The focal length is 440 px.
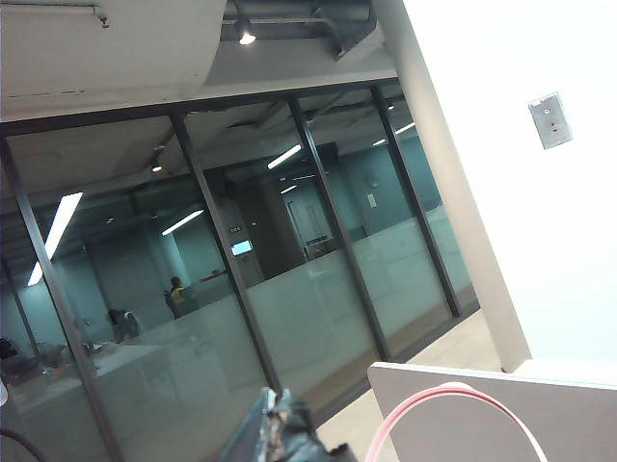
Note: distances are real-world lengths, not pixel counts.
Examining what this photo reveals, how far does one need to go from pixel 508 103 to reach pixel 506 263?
721 millimetres

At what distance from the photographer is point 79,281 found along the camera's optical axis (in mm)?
2891

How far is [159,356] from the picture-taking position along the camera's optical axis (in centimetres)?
284.4

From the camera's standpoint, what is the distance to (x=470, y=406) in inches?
30.87

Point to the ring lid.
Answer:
(452, 386)

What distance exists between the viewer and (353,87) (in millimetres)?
4195

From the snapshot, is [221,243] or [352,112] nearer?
[221,243]

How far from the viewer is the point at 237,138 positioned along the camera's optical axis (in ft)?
11.928

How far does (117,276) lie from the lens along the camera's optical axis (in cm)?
302.4

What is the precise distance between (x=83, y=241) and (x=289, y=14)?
225.1cm

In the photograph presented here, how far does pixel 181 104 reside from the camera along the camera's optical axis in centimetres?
310.9

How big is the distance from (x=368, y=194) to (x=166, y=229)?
74.15 inches

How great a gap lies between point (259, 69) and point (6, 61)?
6.054ft

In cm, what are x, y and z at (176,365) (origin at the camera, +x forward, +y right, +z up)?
(288.0, -89.7, -89.0)

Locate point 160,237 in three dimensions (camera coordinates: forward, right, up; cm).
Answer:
(324.4, -113.4, -5.7)

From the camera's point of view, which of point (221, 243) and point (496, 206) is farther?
point (221, 243)

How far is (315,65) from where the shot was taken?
386.6 cm

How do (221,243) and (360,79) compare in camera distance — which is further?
(360,79)

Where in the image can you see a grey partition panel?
[501,423]
